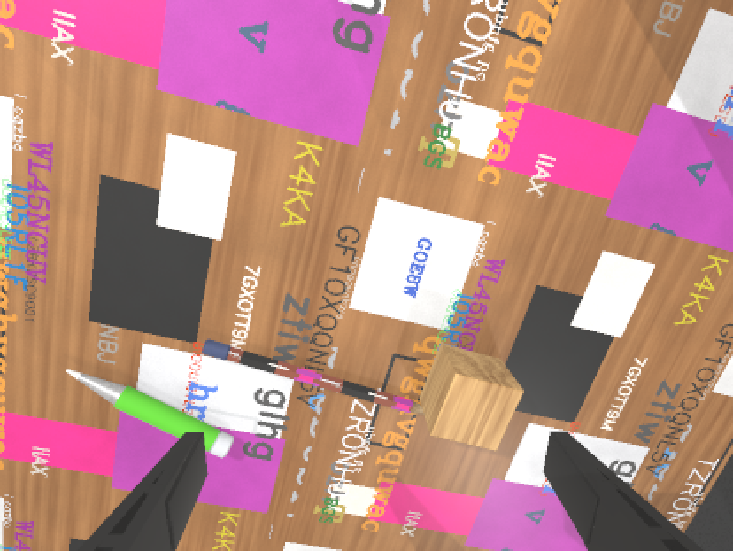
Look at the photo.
Input: Is distance camera to the marker seen at (156, 413) smaller than 18 in? (Y/N)
Output: Y
Input: How far off is the cube seen at (470, 397) from the marker seen at (156, 413)?
Output: 6.4 in
Input: How far away does point (87, 188) sit from the point where this was shot?
Output: 8.7 in
Input: camera to the pencil seen at (308, 376) distance pls
Output: 9.7 in
Input: Report the depth value at the cube seen at (470, 397).
Output: 8.7 in
Input: For this image, determine the depth of point (305, 259).
Output: 9.3 in
Input: What's the as-the-crow-flies distance from point (87, 188) to the pencil seen at (308, 376)?
Output: 5.5 in
